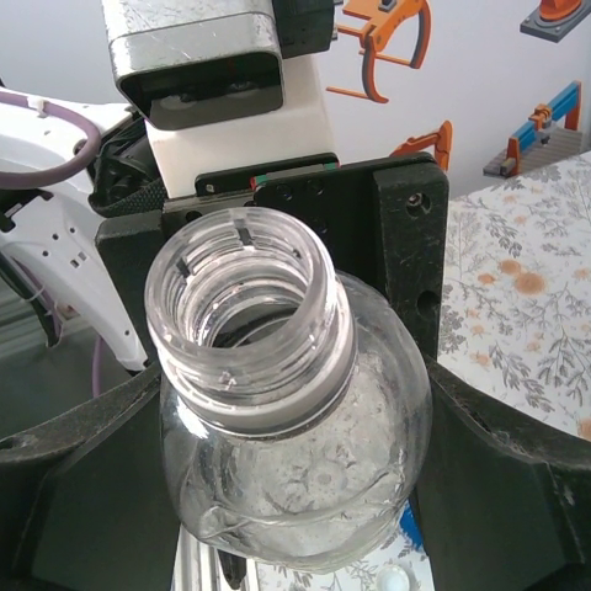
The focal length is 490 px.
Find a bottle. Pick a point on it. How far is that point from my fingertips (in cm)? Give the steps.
Where the fingertips would meet: at (302, 356), depth: about 14.9 cm
Bottle: at (296, 400), depth: about 8.3 cm
Ahead = object depth - fingertip depth = 8.3 - 14.9 = -6.6 cm
Right of the fingertips: about 0.0 cm
Down from the fingertips: about -0.1 cm
Distance = sqrt(ahead^2 + right^2 + down^2) = sqrt((-6.6)^2 + 0.0^2 + (-0.1)^2) = 6.6 cm
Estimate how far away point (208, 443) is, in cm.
9.3
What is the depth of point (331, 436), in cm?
9.2
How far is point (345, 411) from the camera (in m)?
0.092
